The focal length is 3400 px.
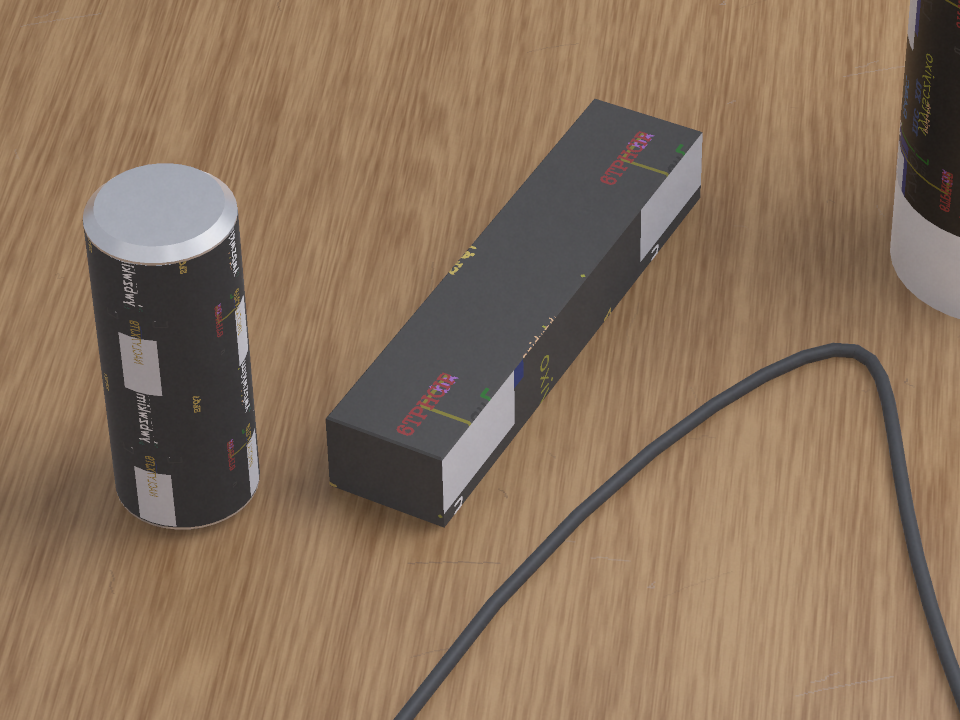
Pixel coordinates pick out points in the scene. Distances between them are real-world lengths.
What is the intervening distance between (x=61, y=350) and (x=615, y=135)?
0.234 metres

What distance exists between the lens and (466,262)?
1291 mm

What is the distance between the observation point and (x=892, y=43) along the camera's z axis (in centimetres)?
144.8

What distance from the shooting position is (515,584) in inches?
47.47

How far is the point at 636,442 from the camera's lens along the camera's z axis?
126.6 centimetres

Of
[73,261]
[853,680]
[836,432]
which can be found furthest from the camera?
[73,261]

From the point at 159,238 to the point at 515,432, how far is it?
182 mm

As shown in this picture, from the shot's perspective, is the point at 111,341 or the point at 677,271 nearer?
the point at 111,341

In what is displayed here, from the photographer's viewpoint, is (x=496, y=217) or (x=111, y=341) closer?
(x=111, y=341)

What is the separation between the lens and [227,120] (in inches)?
55.77

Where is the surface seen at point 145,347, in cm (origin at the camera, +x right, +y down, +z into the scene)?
(-11.5, -0.4, 117.3)

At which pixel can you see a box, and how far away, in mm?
[513, 313], 1269 mm

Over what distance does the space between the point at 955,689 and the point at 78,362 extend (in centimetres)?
36.4

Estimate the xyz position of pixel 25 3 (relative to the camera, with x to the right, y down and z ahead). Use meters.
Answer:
(-0.198, -0.155, 1.481)

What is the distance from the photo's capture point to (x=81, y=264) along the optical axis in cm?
134.9

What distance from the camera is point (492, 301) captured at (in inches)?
50.16

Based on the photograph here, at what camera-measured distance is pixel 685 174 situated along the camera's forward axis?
53.04 inches

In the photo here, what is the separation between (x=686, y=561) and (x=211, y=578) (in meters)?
0.170
